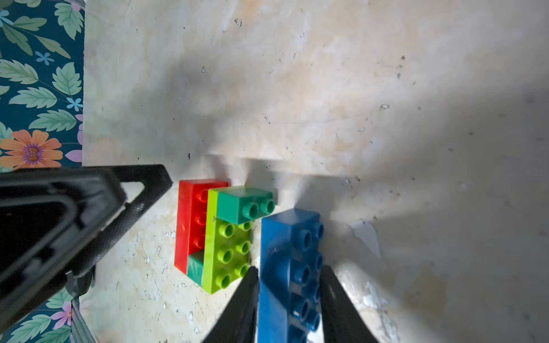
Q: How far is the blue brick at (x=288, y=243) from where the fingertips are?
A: 2.2 centimeters.
